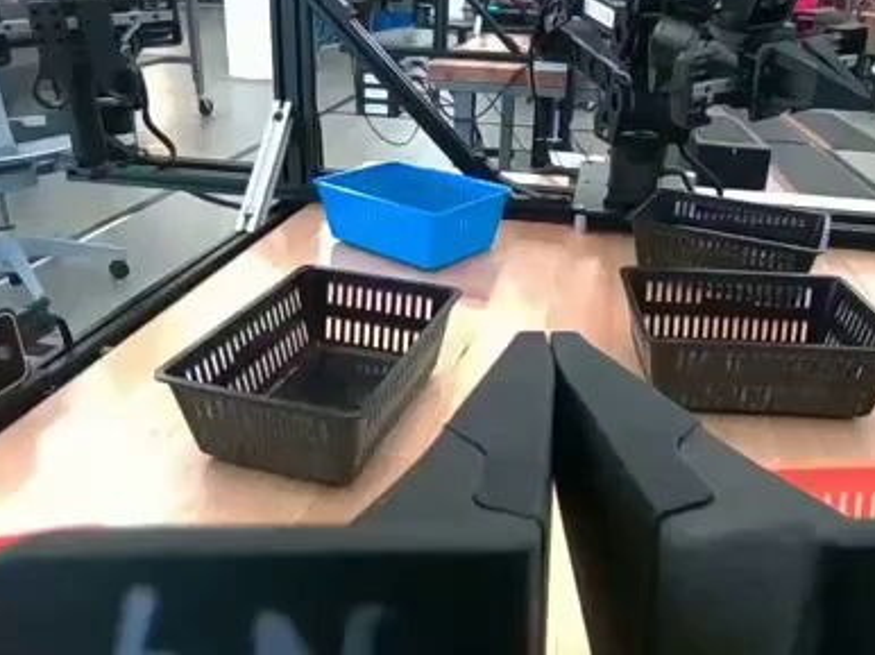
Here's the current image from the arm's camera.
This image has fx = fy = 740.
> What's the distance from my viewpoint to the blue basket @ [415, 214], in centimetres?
62.9cm
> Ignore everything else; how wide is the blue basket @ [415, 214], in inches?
6.6in
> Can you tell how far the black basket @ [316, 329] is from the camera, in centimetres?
51.0cm
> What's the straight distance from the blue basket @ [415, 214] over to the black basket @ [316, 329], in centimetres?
15.7cm
